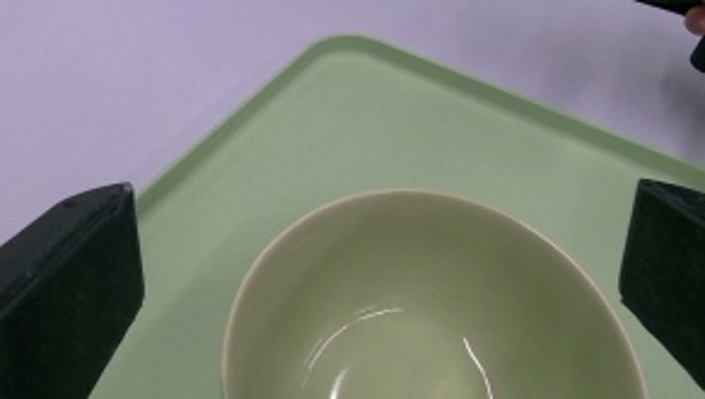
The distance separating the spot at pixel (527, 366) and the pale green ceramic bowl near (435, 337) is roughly 1.6in.
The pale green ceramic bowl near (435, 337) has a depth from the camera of 9.0in.
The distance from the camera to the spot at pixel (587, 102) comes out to 13.8in.
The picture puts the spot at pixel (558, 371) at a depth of 7.3in.
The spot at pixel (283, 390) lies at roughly 8.0in from the camera.
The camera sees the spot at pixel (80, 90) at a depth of 11.9in.
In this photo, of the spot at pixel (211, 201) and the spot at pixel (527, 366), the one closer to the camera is the spot at pixel (527, 366).
